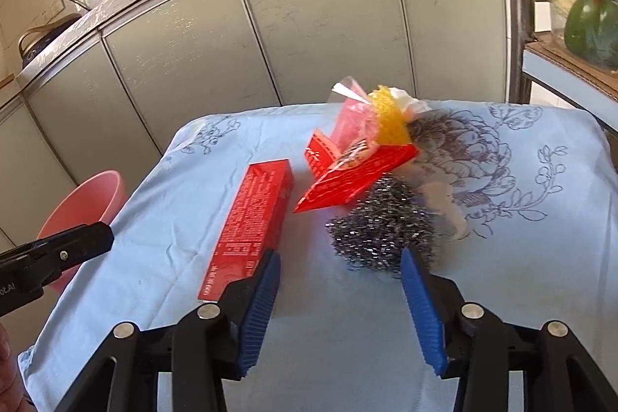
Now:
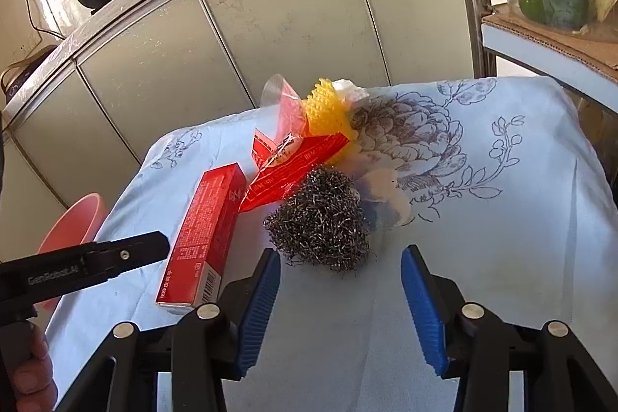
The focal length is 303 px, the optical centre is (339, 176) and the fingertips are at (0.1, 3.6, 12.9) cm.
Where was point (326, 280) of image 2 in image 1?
[385, 287]
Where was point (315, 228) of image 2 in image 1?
[387, 236]
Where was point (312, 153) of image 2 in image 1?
[382, 161]
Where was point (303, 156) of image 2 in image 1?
[372, 163]
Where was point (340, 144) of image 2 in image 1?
[410, 156]
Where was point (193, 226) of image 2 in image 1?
[241, 221]
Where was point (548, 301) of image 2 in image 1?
[584, 317]
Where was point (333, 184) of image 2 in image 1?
[402, 194]
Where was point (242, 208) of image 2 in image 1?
[300, 208]
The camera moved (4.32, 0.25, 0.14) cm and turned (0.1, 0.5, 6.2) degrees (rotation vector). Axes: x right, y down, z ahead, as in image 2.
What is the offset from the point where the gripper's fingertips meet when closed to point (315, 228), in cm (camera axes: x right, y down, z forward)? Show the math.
Match in image 1: (387, 236)
Lens distortion: small
With the camera's turn undone = (387, 236) rotated by (-0.1, -0.5, -6.2) degrees = (391, 231)
Parallax in x = 391 - 315 = 76 px
Pixels from centre = 391 - 339 = 52 px
Depth = (focal length · move right - pixels from centre · move ahead) / parallax = (303 · 4.32 - 52 · 0.14) / 76 = (1308.96 - 7.28) / 76 = 1301.68 / 76 = 17.1 cm
Right of the camera = (x - centre x) · depth / focal length = (315 - 339) · 17.1 / 303 = -1.4 cm
Down from the camera = (y - centre y) · depth / focal length = (228 - 176) · 17.1 / 303 = 2.9 cm
Offset = (right, down, depth) - fingertips = (-1.4, 2.9, 17.1) - (0.1, 3.6, 12.9) = (-1.5, -0.7, 4.2) cm
If I closed now, would that point be between the fingertips? no
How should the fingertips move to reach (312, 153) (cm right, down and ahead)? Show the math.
Match in image 1: (382, 161)
Lens distortion: small
With the camera's turn undone = (382, 161) rotated by (-0.1, -0.5, -6.2) degrees = (377, 157)
Parallax in x = 377 - 312 = 65 px
Pixels from centre = 377 - 339 = 38 px
Depth = (focal length · move right - pixels from centre · move ahead) / parallax = (303 · 4.32 - 38 · 0.14) / 65 = (1308.96 - 5.32) / 65 = 1303.64 / 65 = 20.1 cm
Right of the camera = (x - centre x) · depth / focal length = (312 - 339) · 20.1 / 303 = -1.8 cm
Down from the camera = (y - centre y) · depth / focal length = (153 - 176) · 20.1 / 303 = -1.5 cm
Offset = (right, down, depth) - fingertips = (-1.8, -1.5, 20.1) - (0.1, 3.6, 12.9) = (-1.9, -5.1, 7.2) cm
If I closed now, would that point be between the fingertips? no
